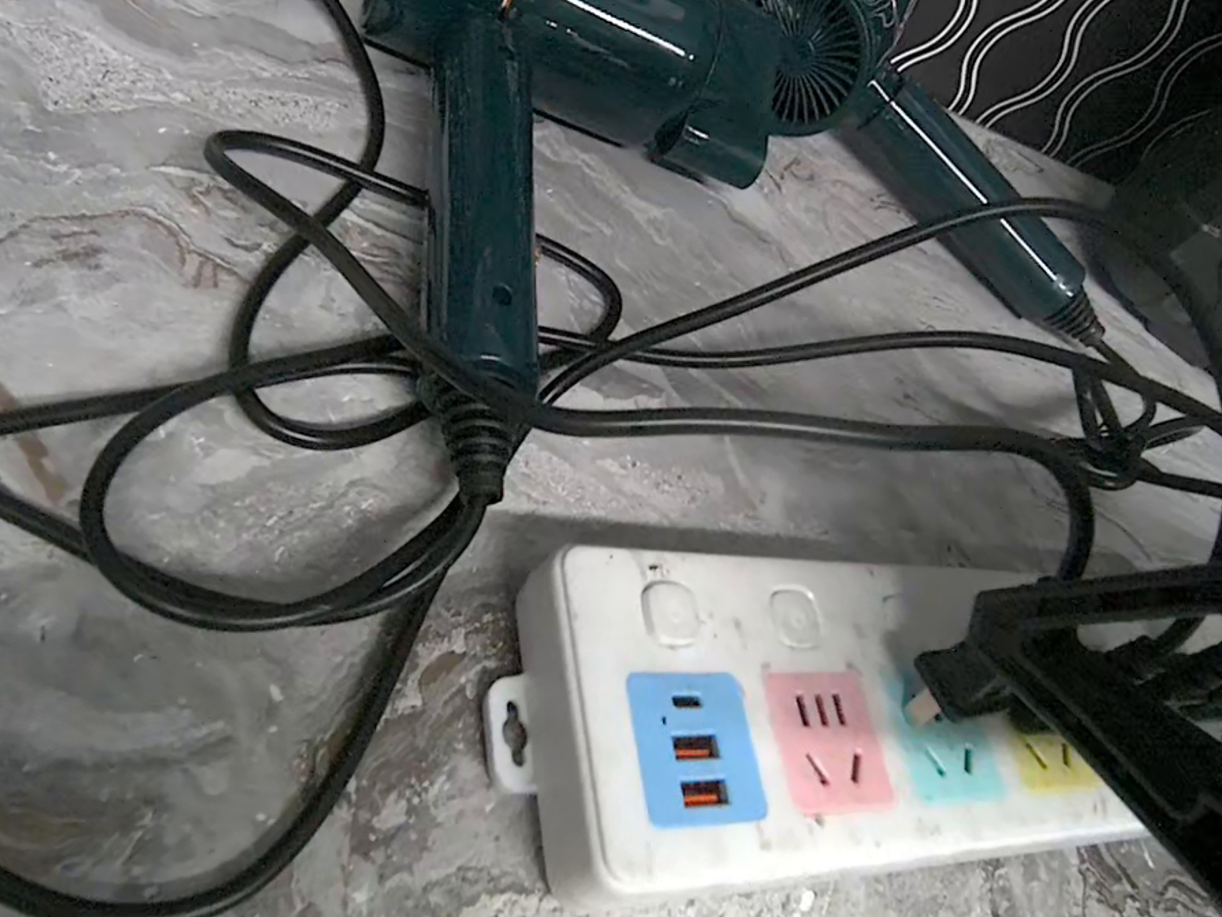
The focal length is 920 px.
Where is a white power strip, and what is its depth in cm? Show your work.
Pixel: (703, 731)
Opposite edges: (786, 559), (825, 875)
Apparent span = √((825 - 786)² + (875 - 559)²) = 318 px
Actual span ≈ 7.8 cm
Distance from the camera = focal length × actual span / apparent span = 920 × 7.8 / 318 = 22.6 cm
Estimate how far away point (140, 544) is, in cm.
21.5
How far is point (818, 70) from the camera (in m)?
0.392
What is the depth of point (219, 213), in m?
0.268
